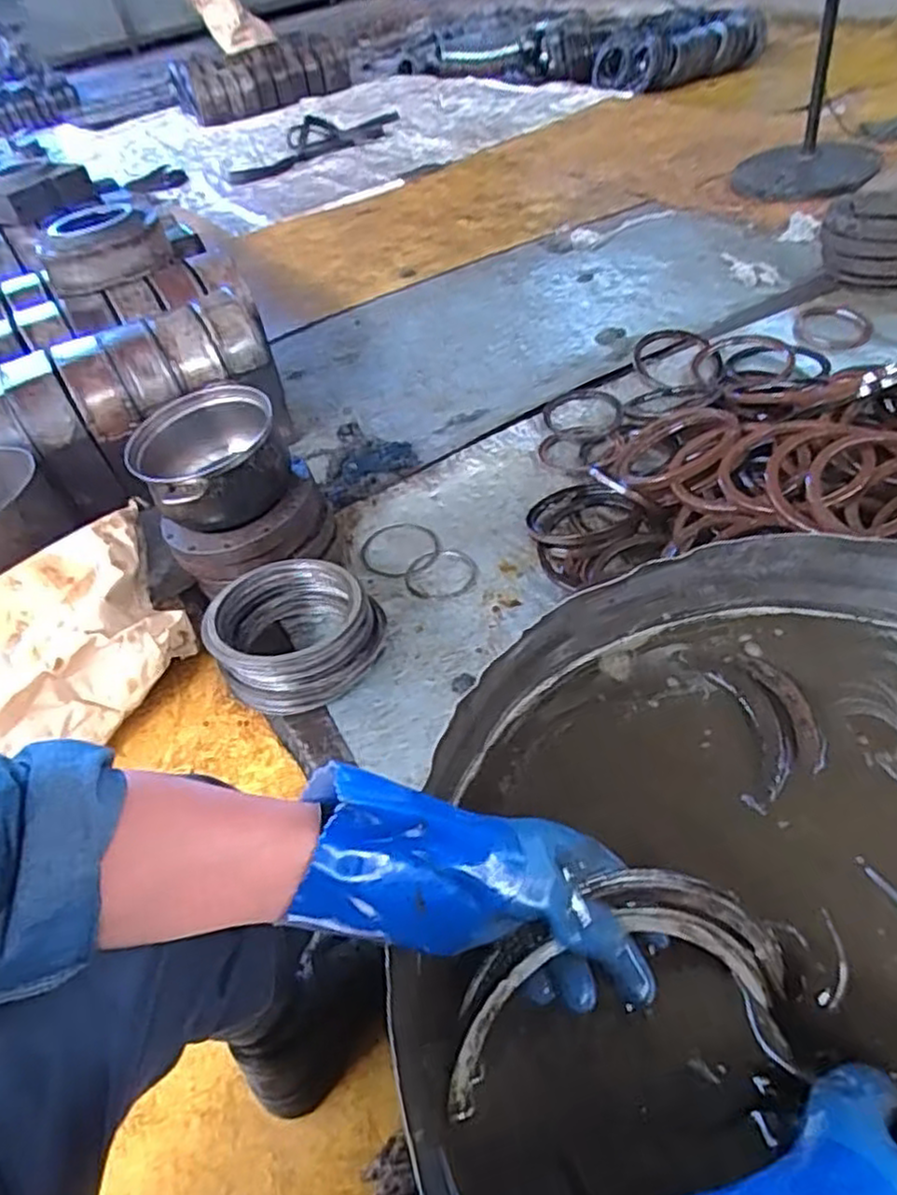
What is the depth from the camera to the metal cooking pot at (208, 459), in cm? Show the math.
Opposite edges: (127, 470), (274, 416)
Actual span across the line of sight ≈ 24.5 cm
Span in the image = sqrt((274 - 127)^2 + (470 - 416)^2) = 157 px
Focal length ≈ 710 px
Depth = focal length * actual span / span in the image = 710 * 24.5 / 157 = 110.8 cm
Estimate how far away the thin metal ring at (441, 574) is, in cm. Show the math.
Opposite edges: (404, 577), (478, 573)
Actual span across the line of sight ≈ 12.7 cm
Span in the image = sqrt((478 - 404)^2 + (577 - 573)^2) = 74 px
Depth = focal length * actual span / span in the image = 710 * 12.7 / 74 = 121.9 cm
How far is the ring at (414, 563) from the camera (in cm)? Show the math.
Opposite edges: (359, 551), (440, 551)
Actual span across the line of sight ≈ 14.5 cm
Span in the image = 440 - 359 = 81 px
Depth = focal length * actual span / span in the image = 710 * 14.5 / 81 = 127.1 cm
